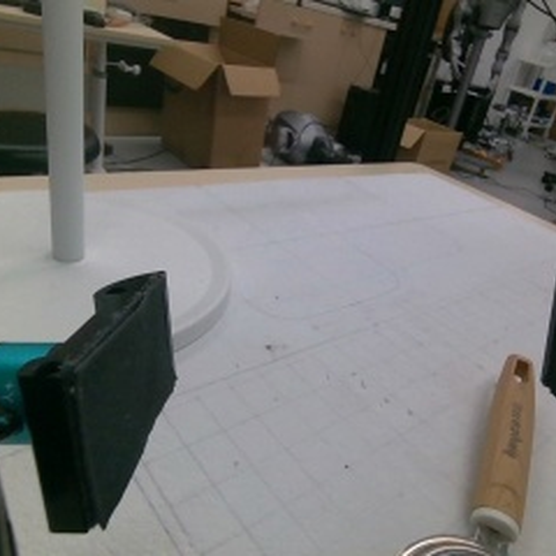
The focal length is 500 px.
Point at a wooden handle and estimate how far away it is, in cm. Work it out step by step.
Location: (506, 457)
Endpoints: (485, 443), (531, 451)
Size in pixels = sqrt((531 - 485)**2 + (451 - 443)**2) = 47 px
Real size ~ 2.1 cm
Distance from the camera = focal length * real size / size in pixels = 500 * 2.1 / 47 = 22.3 cm
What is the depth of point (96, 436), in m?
0.068
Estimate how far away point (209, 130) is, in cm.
227.4
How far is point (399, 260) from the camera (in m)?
0.454
